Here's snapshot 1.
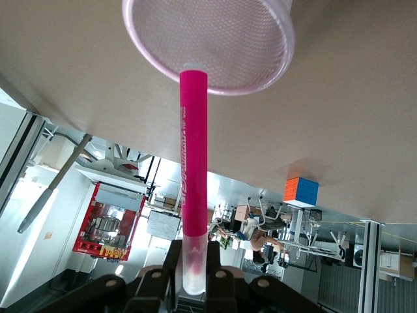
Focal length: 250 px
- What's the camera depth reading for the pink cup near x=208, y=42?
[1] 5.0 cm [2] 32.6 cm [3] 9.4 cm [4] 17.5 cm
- 4
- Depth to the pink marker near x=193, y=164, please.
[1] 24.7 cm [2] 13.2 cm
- 2
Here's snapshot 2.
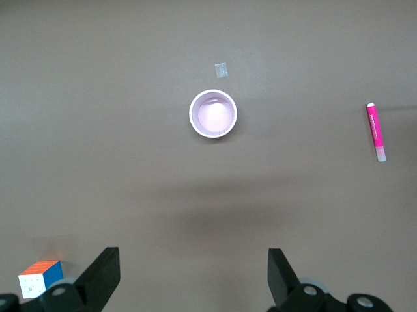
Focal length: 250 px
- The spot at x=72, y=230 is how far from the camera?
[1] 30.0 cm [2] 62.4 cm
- 2
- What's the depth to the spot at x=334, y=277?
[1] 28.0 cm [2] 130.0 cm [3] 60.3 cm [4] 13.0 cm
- 3
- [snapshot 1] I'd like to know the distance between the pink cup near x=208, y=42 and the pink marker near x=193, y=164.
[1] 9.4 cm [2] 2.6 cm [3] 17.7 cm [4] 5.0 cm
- 1
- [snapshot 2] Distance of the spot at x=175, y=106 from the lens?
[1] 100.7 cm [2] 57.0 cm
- 2
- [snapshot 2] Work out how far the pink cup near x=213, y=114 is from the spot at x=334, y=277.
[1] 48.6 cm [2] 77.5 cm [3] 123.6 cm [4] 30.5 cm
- 1
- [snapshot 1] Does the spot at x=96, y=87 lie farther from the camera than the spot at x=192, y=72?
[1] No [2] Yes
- 2
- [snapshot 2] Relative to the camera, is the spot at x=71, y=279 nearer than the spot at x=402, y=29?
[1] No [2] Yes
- 1
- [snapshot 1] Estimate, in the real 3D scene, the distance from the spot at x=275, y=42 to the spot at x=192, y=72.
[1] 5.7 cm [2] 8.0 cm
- 1
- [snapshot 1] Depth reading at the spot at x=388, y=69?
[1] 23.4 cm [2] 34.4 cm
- 1
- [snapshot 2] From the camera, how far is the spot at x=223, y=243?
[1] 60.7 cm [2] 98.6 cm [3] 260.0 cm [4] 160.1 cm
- 1
